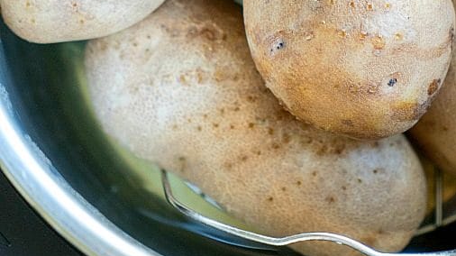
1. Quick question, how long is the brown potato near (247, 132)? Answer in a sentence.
It comes to about 11.7cm.
